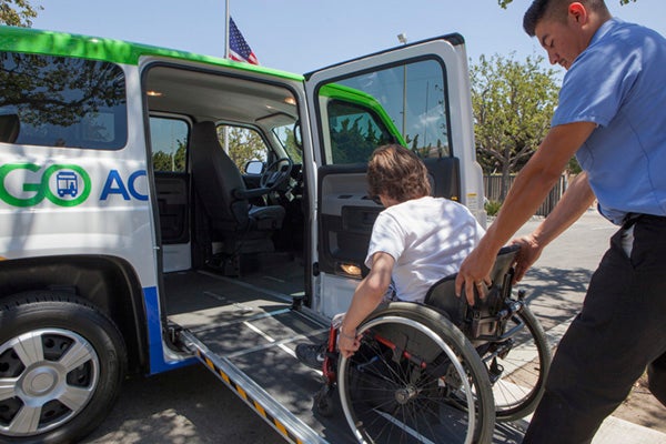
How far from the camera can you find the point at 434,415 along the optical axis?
220 centimetres

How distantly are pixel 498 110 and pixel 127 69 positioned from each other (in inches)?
788

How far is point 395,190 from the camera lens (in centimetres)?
222

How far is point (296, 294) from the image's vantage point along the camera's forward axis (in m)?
4.21

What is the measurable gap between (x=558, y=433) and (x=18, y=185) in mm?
2525

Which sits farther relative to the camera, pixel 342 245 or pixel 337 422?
pixel 342 245

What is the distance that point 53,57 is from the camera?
7.86 feet

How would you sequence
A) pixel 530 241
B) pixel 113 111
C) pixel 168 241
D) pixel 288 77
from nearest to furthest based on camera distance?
pixel 530 241 → pixel 113 111 → pixel 288 77 → pixel 168 241

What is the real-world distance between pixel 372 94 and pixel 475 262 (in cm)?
191

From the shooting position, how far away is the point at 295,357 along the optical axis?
2.87 meters

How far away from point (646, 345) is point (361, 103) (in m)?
2.51

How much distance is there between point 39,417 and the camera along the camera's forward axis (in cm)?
230

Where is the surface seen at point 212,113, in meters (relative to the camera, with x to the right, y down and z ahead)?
(-1.38, -1.24, 5.29)

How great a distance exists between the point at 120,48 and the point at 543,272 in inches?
270

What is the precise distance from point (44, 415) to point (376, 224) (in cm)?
194

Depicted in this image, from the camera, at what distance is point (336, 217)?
3324 millimetres

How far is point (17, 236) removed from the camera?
7.26 feet

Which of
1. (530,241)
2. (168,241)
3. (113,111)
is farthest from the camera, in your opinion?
(168,241)

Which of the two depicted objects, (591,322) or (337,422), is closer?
(591,322)

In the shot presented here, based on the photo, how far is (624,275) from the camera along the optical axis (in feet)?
4.62

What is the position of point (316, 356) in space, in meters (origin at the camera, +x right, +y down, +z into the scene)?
(-0.09, 0.77, 2.64)

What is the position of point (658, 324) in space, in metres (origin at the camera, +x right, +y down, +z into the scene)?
(0.98, 0.31, 1.38)
